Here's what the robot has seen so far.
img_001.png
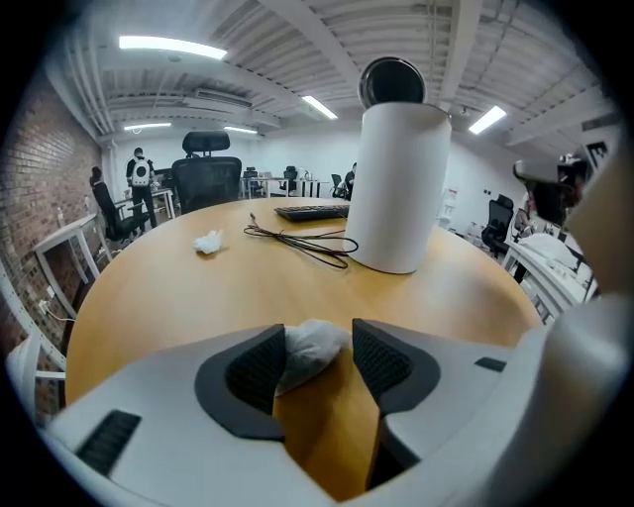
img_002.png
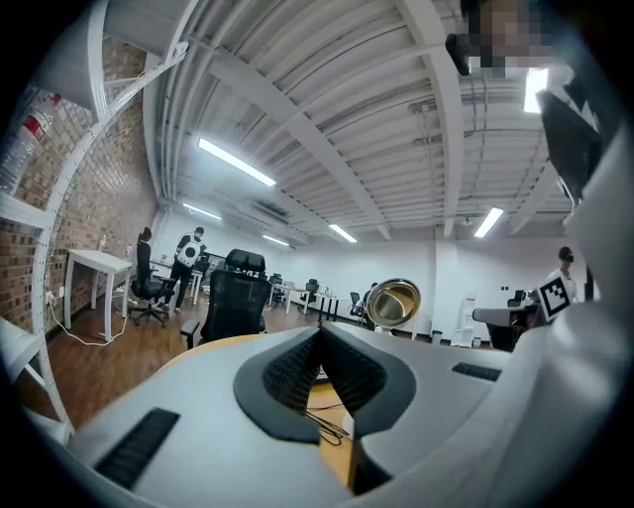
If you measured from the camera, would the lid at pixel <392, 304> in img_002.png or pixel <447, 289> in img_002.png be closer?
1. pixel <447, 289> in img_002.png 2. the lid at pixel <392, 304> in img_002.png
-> 2
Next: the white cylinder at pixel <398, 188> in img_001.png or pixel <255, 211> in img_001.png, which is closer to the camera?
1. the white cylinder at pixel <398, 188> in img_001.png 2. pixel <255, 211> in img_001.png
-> 1
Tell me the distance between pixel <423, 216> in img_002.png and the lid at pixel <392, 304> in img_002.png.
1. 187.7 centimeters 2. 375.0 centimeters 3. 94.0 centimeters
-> 2
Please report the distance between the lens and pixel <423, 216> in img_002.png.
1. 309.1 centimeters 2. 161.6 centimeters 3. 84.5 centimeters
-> 1
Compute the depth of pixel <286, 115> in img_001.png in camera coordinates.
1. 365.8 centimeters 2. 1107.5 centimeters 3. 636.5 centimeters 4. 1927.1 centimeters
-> 1
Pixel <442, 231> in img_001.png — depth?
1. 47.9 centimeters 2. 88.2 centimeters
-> 1
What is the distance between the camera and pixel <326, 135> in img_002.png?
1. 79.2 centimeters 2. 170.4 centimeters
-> 2
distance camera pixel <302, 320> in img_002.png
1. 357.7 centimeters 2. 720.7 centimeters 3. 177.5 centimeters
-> 1
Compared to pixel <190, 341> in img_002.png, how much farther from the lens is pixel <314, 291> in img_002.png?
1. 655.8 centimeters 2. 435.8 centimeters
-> 2
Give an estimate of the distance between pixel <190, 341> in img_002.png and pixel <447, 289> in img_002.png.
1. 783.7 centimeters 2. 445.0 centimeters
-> 2
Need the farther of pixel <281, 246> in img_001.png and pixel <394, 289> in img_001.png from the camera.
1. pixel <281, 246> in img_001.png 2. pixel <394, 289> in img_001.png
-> 1
